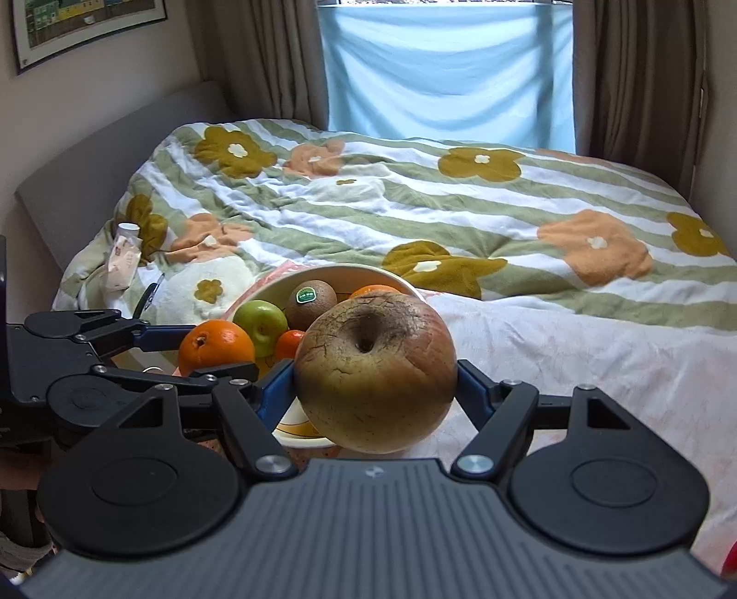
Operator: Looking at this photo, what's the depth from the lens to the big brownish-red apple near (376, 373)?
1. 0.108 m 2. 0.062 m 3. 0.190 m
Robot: 1
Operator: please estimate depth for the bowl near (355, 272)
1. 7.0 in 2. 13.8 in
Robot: 2
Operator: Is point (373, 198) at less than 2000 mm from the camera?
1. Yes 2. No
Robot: 1
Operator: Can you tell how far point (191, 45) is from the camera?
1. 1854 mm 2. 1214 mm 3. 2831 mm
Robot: 2
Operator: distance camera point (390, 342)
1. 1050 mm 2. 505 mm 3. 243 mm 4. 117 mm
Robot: 4
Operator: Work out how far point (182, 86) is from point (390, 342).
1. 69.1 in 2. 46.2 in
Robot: 1
